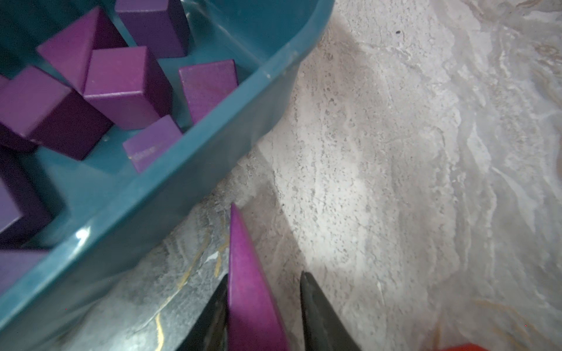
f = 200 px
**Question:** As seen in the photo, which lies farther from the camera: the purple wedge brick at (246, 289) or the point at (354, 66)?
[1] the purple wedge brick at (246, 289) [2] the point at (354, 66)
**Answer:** 2

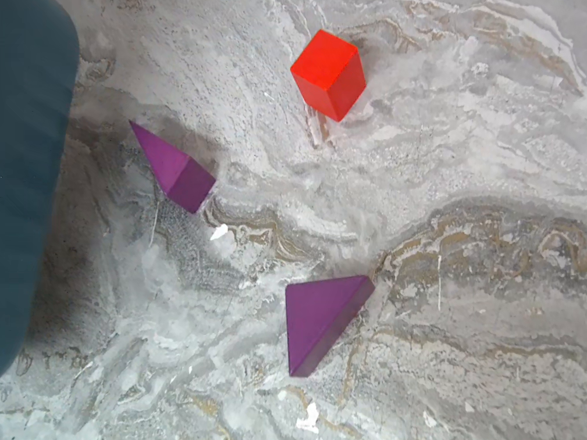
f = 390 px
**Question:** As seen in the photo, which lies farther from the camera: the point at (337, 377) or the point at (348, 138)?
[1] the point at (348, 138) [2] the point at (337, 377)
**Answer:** 1

